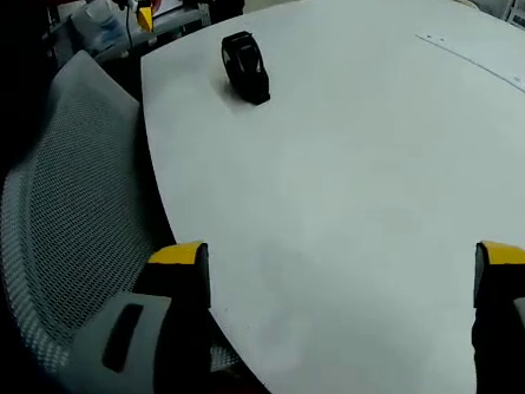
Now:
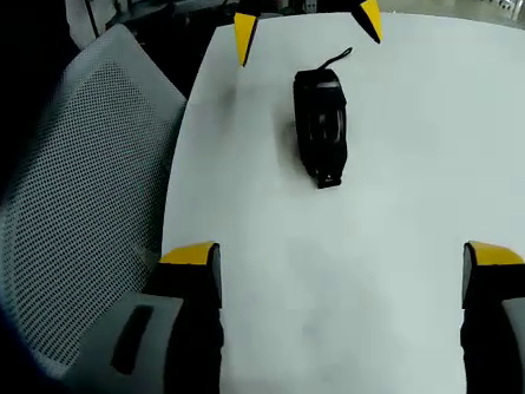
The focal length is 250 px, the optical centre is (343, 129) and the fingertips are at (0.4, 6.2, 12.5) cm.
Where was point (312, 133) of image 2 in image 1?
[242, 65]
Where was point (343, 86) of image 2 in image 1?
[255, 38]
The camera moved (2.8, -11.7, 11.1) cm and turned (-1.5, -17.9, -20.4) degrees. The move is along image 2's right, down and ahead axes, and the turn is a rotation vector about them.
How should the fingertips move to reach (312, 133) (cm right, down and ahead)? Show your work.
In image 1: (242, 65)
Lens distortion: too large to triangulate
Depth by eye ≈ 21.8 cm
Right of the camera = (x - centre x) · depth / focal length = (312 - 343) · 21.8 / 250 = -2.7 cm
Down from the camera = (y - centre y) · depth / focal length = (133 - 129) · 21.8 / 250 = 0.3 cm
Offset = (right, down, depth) - fingertips = (-2.7, 0.3, 21.8) - (0.4, 6.2, 12.5) = (-3.1, -5.9, 9.3) cm
Between the fingers? no
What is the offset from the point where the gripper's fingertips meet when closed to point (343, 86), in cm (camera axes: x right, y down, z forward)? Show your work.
In image 1: (255, 38)
Lens distortion: too large to triangulate
Depth by eye ≈ 35.7 cm
Right of the camera = (x - centre x) · depth / focal length = (343 - 343) · 35.7 / 250 = 0.0 cm
Down from the camera = (y - centre y) · depth / focal length = (86 - 129) · 35.7 / 250 = -6.1 cm
Offset = (right, down, depth) - fingertips = (0.0, -6.1, 35.7) - (0.4, 6.2, 12.5) = (-0.4, -12.3, 23.2) cm
Between the fingers? no
